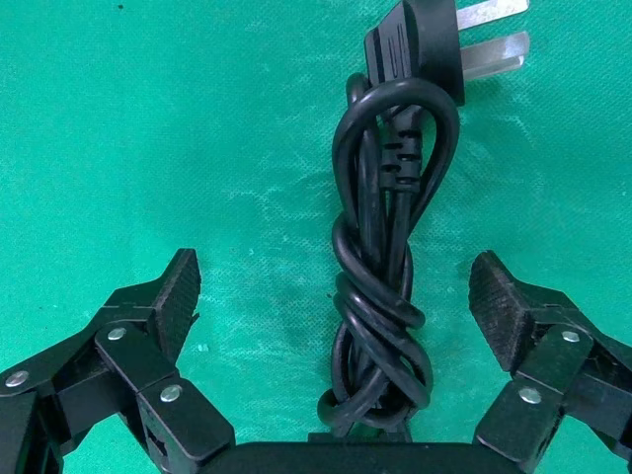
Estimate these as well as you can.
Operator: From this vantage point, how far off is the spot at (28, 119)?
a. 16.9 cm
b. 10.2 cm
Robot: a
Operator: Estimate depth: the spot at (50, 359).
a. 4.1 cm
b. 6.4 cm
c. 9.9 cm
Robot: c
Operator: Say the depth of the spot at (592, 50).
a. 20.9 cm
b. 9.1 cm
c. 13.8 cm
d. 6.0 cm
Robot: c
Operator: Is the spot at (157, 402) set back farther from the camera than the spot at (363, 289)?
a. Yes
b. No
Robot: b
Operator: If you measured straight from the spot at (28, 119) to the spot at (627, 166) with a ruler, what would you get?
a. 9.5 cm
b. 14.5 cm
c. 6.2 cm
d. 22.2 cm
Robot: d
